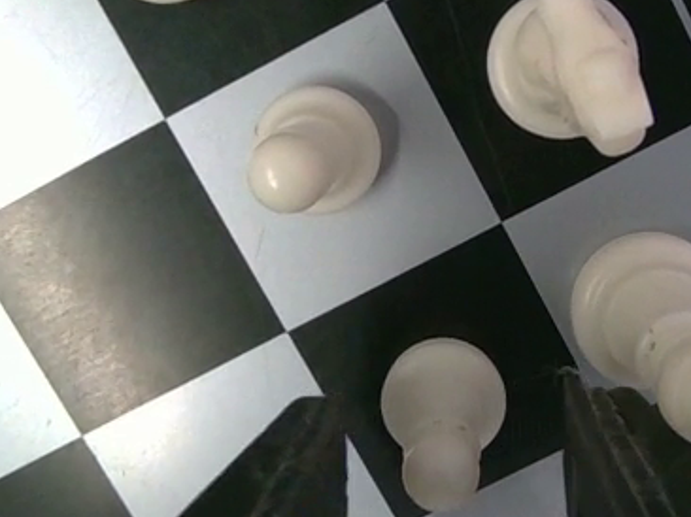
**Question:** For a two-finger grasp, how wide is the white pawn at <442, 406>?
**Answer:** 1.5 cm

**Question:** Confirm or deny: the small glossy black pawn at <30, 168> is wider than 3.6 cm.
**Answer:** no small glossy black pawn visible

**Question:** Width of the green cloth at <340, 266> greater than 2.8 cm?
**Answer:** no green cloth in this image

